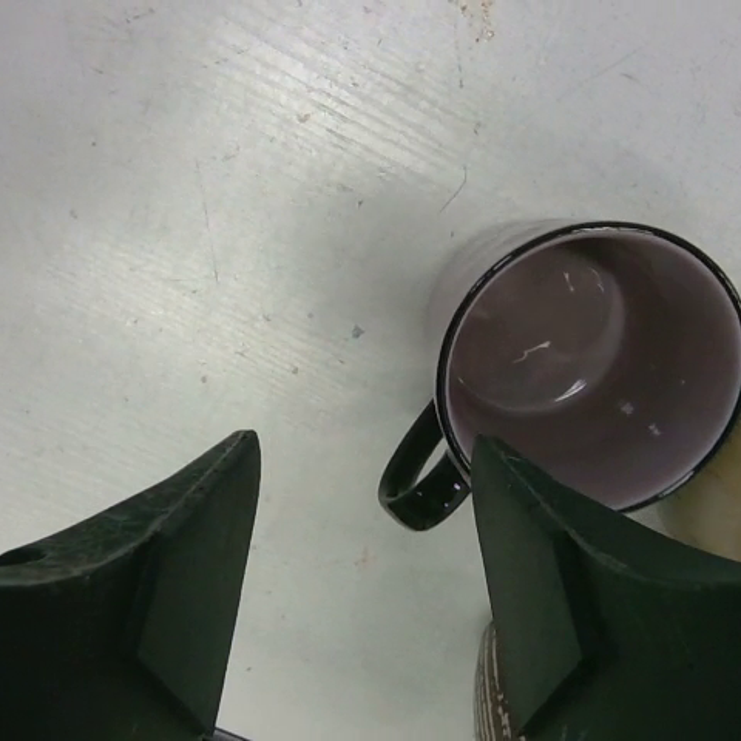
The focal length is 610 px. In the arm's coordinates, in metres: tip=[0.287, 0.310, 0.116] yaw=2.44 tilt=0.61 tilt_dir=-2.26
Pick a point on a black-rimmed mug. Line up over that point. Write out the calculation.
Black-rimmed mug: pixel (590, 363)
Going straight down, the gripper lands at: (371, 346)
Gap right in the picture ≈ 0.087 m
Gap up in the picture ≈ -0.002 m
Picture right, in the arm's axes = (cos(yaw), sin(yaw)) = (cos(2.44), sin(2.44)) = (-0.764, 0.645)
Picture up, in the arm's axes = (-sin(yaw), cos(yaw)) = (-0.645, -0.764)
Move = gap right × picture right + gap up × picture up = 0.087 × (-0.764, 0.645) + (-0.002) × (-0.645, -0.764) = (-0.065, 0.058) m
Goal = tip + move = (0.287, 0.310) + (-0.065, 0.058) = (0.222, 0.368) m
Length of the move = √((-0.065)² + 0.058²) = 0.087 m
Lined up before the move (within 0.02 m)? 0.087 ≥ 0.02, so no
